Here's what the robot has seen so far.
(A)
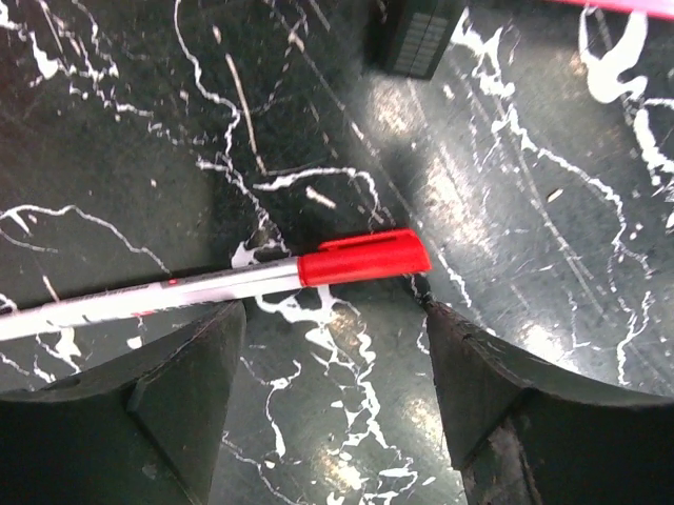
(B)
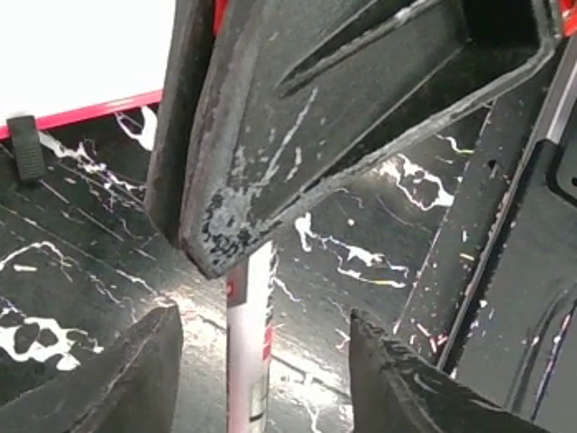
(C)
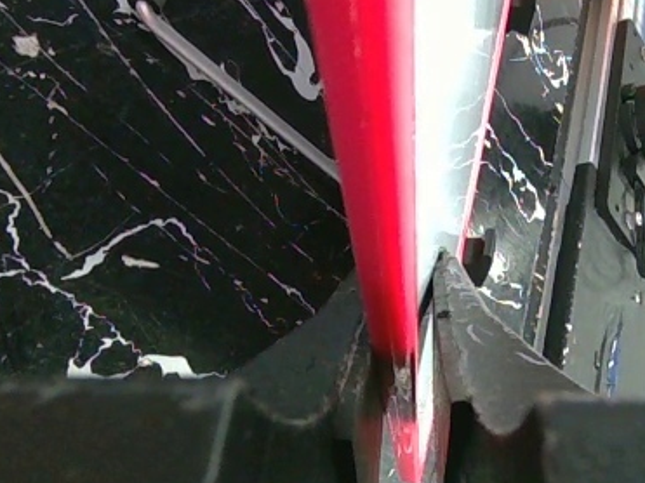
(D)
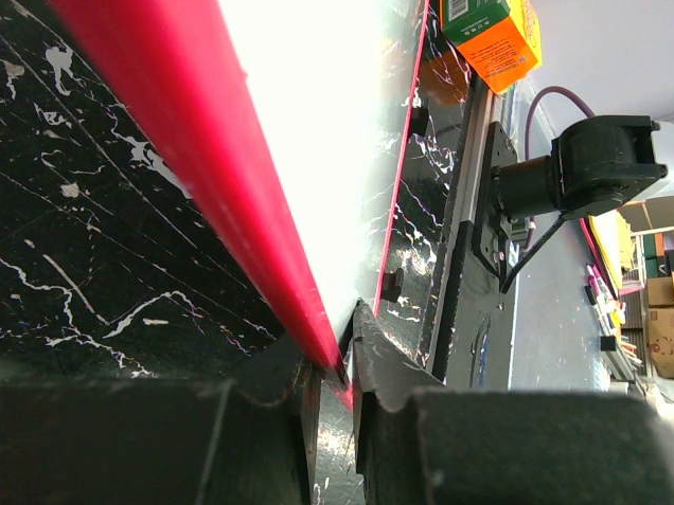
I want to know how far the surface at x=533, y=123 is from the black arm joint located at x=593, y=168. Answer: I get 30 cm.
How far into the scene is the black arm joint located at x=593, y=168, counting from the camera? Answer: 37 cm or so.
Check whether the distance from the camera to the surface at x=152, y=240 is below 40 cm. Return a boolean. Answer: True
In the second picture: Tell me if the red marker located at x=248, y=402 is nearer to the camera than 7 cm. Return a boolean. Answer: False
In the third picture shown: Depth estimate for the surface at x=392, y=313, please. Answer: 9 cm, roughly.
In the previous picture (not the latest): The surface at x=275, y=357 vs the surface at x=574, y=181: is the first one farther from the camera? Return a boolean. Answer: False
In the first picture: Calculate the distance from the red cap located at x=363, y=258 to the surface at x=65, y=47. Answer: I'd say 11 cm.
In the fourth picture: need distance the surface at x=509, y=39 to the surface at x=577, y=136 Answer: About 13 cm apart.
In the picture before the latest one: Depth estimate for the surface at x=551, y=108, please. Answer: It's 41 cm away.
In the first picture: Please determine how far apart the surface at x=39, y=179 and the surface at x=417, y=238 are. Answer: About 13 cm.
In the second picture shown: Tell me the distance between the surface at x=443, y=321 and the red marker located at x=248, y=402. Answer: roughly 29 cm
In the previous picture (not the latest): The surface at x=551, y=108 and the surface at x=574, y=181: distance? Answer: Straight line: 5 cm.
